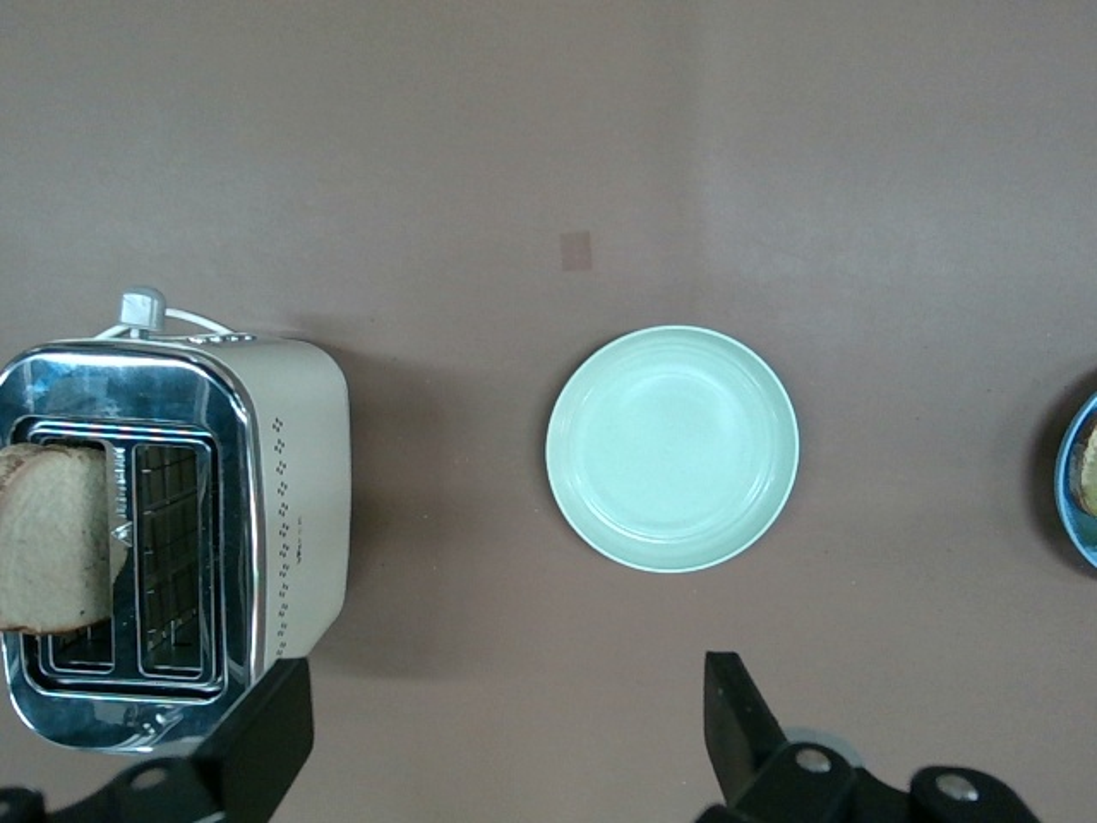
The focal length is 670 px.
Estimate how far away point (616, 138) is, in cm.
51.2
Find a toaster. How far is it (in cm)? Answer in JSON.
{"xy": [218, 424], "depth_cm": 36.3}
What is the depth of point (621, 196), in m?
0.518
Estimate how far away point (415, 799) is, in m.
0.596
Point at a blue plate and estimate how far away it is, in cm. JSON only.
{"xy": [1068, 453], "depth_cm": 52.6}
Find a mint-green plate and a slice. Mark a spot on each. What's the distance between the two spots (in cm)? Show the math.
Mint-green plate: pixel (672, 450), depth ≈ 53.8 cm
Slice: pixel (55, 564), depth ≈ 36.0 cm
Gap across the image ≈ 37.3 cm
Depth gap = 53.8 - 36.0 = 17.8 cm
Total distance = √(gap across the image² + depth gap²) = √(37.3² + 17.8²) = 41.3 cm
